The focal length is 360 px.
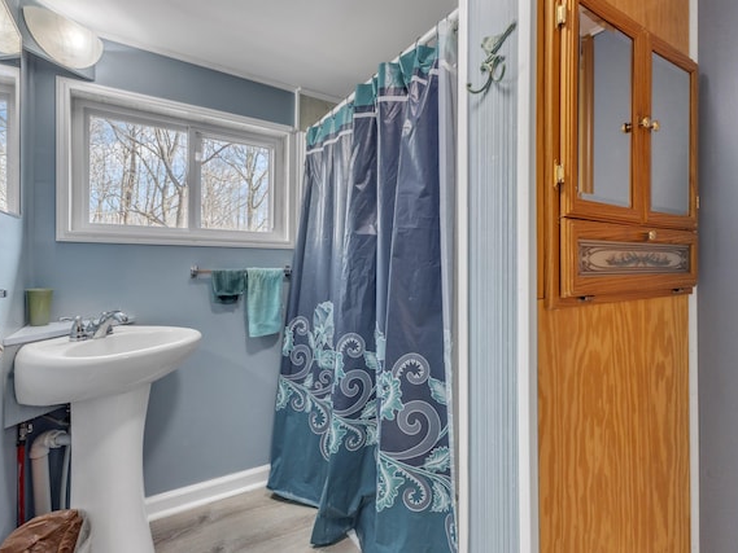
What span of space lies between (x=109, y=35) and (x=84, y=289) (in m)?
1.11

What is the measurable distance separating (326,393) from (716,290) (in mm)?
1473

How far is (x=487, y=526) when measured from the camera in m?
0.80

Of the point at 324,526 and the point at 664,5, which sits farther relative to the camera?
the point at 324,526

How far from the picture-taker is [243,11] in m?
1.41

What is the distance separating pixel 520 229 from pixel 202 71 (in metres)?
1.82

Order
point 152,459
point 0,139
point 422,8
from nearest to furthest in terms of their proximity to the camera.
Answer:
1. point 0,139
2. point 422,8
3. point 152,459

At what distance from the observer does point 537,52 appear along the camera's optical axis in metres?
0.71

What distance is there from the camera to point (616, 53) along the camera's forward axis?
854 mm

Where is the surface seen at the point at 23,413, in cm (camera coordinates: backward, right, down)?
(-116, -114, 45)

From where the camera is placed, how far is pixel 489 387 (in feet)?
2.59

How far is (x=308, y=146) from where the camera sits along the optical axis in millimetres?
1977

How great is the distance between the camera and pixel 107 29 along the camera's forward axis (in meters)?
1.51

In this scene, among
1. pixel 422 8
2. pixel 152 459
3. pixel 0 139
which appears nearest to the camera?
pixel 0 139

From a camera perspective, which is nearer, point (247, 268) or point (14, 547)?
point (14, 547)

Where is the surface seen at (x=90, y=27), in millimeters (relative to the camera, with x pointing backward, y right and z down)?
(-1505, -1192, -1062)

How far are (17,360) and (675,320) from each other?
6.45 feet

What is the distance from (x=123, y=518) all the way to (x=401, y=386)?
3.55 feet

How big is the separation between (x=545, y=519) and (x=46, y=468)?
1.73 meters

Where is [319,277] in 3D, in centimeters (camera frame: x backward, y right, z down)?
(-179, -25, 1)

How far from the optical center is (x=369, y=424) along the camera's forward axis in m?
1.51

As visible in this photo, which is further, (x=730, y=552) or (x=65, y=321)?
(x=65, y=321)

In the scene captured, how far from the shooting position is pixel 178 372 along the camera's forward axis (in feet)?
5.67
